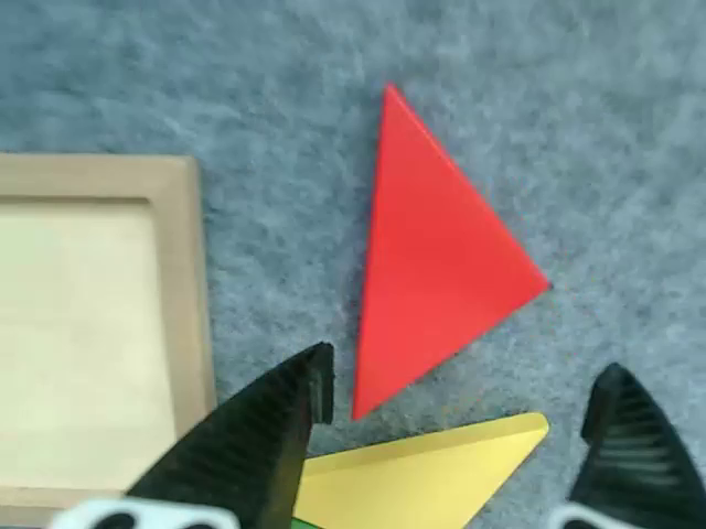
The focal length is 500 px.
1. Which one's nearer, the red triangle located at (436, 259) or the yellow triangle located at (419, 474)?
The red triangle is in front.
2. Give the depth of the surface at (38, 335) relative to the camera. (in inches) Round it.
It's 6 inches away.
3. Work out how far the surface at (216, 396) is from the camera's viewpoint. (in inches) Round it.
Looks like 6 inches.
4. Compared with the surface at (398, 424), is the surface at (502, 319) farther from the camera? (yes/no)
no
